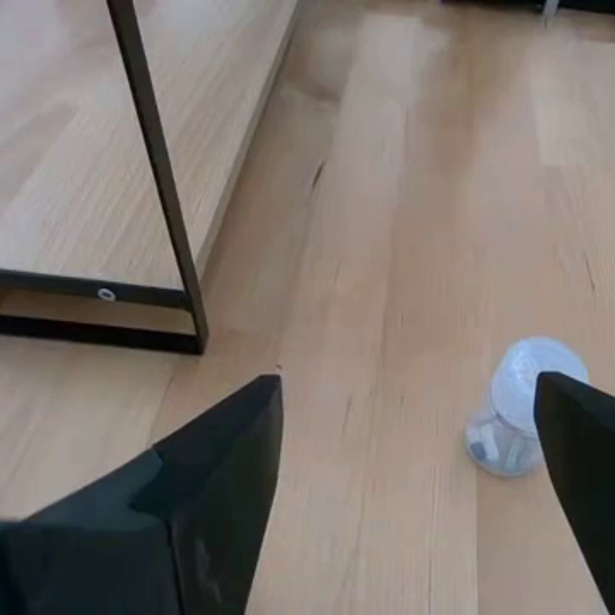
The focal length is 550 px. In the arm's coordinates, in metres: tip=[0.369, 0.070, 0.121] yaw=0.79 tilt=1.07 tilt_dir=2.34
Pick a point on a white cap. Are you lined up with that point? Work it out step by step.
White cap: at (537, 356)
Spot straight below the gripper: (380, 579)
Offset right in the picture ≈ 0.054 m
Offset up in the picture ≈ 0.061 m
Picture right, in the arm's axes = (cos(yaw), sin(yaw)) = (cos(0.79), sin(0.79)) = (0.704, 0.710)
Picture up, in the arm's axes = (-sin(yaw), cos(yaw)) = (-0.710, 0.704)
Move = offset right * picture right + offset up * picture up = 0.054 * (0.704, 0.710) + 0.061 * (-0.710, 0.704) = (-0.005, 0.081) m
Goal = tip + move = (0.369, 0.070) + (-0.005, 0.081) = (0.364, 0.151) m
Distance to move = sqrt((-0.005)^2 + 0.081^2) = 0.081 m
Lined up (within 0.02 m)? 0.081 >= 0.02, so no
